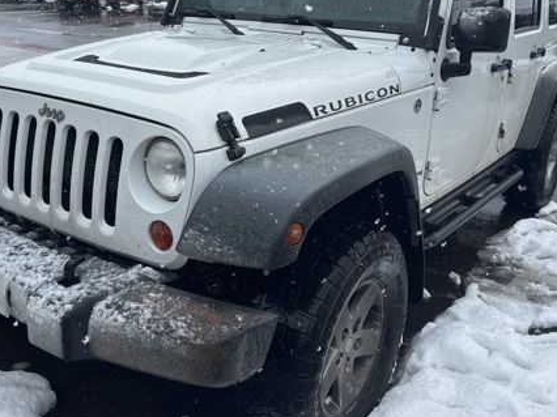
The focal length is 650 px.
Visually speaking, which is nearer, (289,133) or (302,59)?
(289,133)

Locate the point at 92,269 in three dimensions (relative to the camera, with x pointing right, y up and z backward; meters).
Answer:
(-0.63, -0.21, -2.25)

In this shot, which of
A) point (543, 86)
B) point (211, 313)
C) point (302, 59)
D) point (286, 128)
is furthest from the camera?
point (543, 86)

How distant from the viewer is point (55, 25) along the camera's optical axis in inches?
720

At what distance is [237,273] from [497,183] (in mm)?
2628

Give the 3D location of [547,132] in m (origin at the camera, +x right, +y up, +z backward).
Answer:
(2.07, 0.58, -4.96)

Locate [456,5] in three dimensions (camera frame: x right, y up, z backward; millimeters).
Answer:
(913, 1036, -3269)

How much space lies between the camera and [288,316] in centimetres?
226

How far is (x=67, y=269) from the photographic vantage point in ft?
7.16

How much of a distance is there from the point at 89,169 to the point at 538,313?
8.81 feet

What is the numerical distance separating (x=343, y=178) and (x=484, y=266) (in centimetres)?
258

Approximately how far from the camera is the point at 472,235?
5011 millimetres

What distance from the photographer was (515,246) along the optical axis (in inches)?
187

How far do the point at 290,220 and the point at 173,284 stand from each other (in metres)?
0.57

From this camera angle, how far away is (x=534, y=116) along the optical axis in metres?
4.66

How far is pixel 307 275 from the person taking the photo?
2.30 m

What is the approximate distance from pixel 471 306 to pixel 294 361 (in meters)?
1.86

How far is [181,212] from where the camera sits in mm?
2144

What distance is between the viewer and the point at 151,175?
2244mm

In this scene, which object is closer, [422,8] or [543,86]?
[422,8]

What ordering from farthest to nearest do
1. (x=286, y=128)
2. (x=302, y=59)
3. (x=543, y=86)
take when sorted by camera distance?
(x=543, y=86)
(x=302, y=59)
(x=286, y=128)

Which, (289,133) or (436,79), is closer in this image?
(289,133)

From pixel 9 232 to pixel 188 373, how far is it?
3.47 ft
